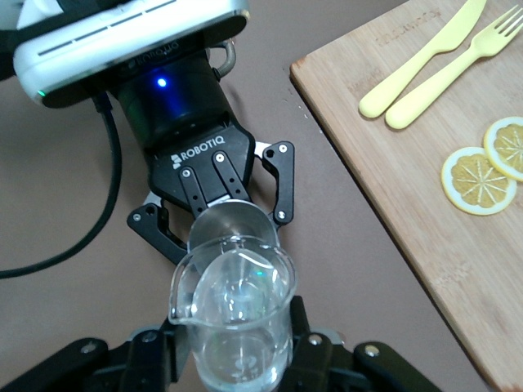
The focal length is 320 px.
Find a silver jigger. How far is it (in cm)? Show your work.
Location: (230, 224)
Edges: (191, 226), (272, 221)
Size in pixels = sqrt((272 - 191)^2 + (226 - 221)^2) = 81 px
Physical size ≈ 4.6 cm
Distance from the camera = focal length * physical size / size in pixels = 320 * 4.6 / 81 = 18.2 cm
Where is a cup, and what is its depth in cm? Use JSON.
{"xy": [234, 314], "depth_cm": 12.9}
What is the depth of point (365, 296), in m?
0.270
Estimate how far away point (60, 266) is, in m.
0.304
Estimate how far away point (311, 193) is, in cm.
29.5
